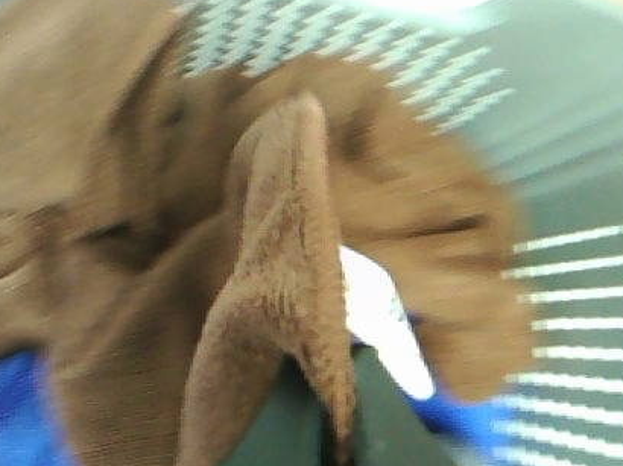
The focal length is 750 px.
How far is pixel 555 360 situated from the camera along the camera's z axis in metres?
0.282

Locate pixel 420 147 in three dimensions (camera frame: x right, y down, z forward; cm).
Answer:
(4.0, -3.1, 27.1)

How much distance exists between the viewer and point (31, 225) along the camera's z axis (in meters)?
0.247

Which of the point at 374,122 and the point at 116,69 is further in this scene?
the point at 374,122

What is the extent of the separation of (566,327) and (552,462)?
0.050 metres

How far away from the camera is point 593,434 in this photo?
0.260 m

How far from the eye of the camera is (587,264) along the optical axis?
266 millimetres

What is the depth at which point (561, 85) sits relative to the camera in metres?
0.248

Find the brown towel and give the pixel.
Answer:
(277, 254)

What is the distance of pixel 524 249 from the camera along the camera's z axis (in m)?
0.302

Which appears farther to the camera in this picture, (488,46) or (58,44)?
(488,46)

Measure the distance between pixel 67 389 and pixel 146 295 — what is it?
1.30 inches

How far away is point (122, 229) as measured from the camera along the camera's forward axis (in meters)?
0.224

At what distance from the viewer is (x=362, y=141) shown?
0.270 m

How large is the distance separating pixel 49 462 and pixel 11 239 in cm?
7.2

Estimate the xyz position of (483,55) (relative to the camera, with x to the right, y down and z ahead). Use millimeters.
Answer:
(58, -60, 249)

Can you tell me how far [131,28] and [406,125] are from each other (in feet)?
0.354

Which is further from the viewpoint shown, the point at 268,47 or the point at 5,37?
the point at 268,47
